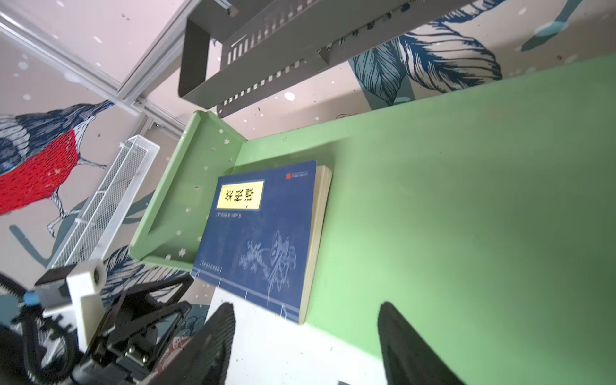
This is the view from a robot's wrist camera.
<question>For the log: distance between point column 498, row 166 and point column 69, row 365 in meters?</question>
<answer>0.446</answer>
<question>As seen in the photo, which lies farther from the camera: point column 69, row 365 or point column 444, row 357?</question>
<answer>point column 69, row 365</answer>
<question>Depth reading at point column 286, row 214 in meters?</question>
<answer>0.211</answer>
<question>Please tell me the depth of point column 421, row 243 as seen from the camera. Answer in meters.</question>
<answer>0.151</answer>
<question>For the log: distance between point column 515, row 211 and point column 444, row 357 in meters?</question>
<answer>0.090</answer>
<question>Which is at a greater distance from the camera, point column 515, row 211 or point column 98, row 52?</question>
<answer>point column 98, row 52</answer>
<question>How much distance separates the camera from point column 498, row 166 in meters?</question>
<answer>0.141</answer>
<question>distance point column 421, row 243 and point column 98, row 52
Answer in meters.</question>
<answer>0.709</answer>
